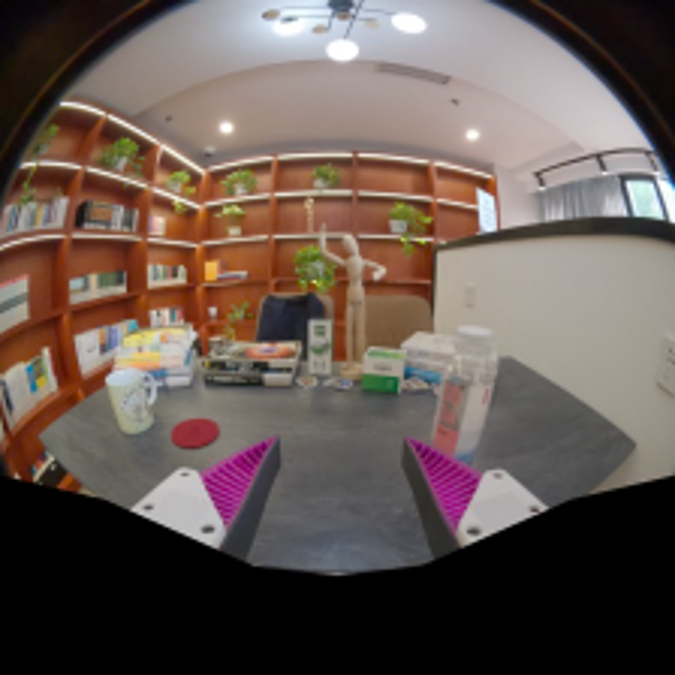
1. The white box at pixel column 320, row 354 and pixel column 206, row 155: distance?
2.77 meters
2. The white mug or pixel column 399, row 549: which one is nearer the camera?
pixel column 399, row 549
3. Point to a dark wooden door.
not visible
4. Checking: how far is pixel column 290, row 116 from pixel column 236, row 158?
0.80 meters
